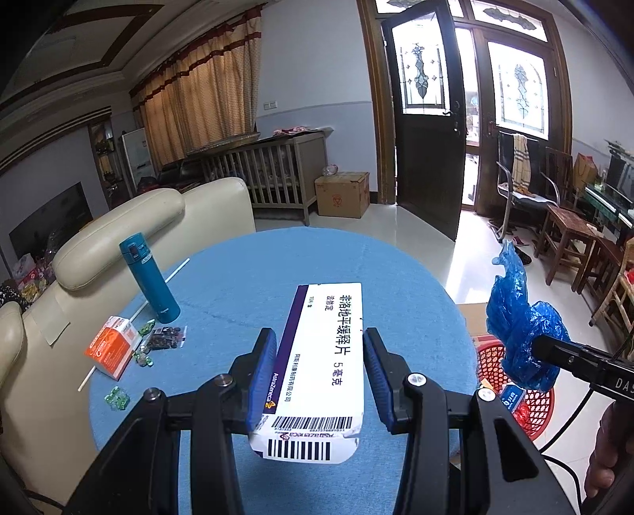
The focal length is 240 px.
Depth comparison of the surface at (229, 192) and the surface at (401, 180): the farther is the surface at (401, 180).
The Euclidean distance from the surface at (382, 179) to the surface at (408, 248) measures 38 in.
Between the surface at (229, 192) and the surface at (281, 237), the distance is 15 in.
